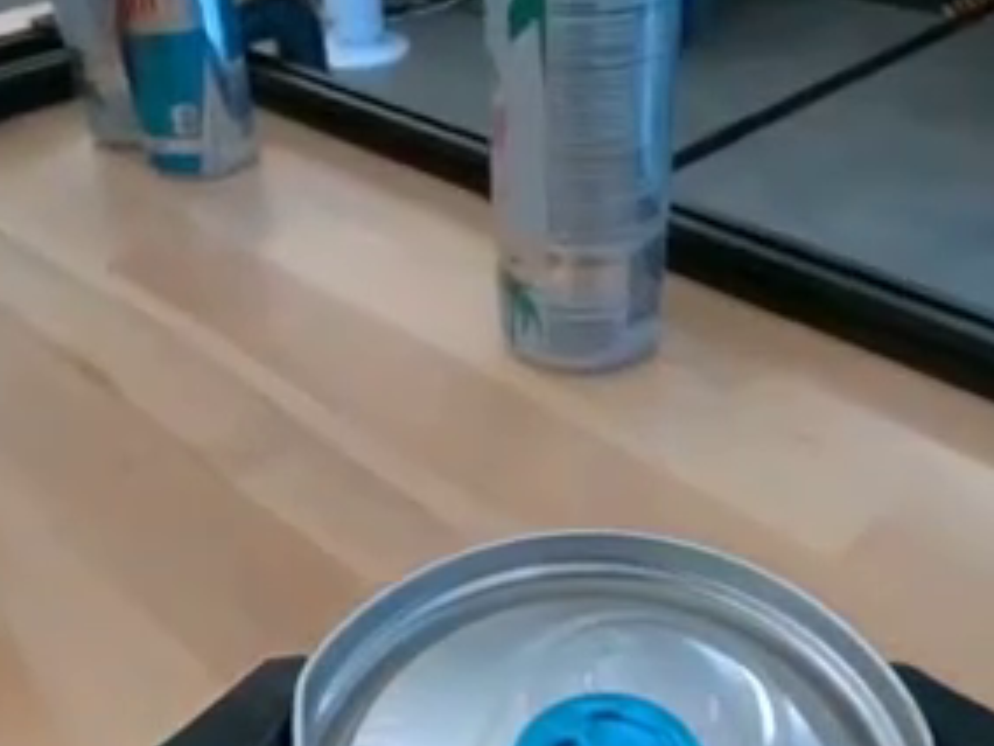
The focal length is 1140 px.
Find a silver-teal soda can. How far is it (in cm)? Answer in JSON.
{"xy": [183, 68], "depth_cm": 49.5}
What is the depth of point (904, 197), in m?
2.448
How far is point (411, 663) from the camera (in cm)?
9.3
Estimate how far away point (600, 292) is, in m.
0.365
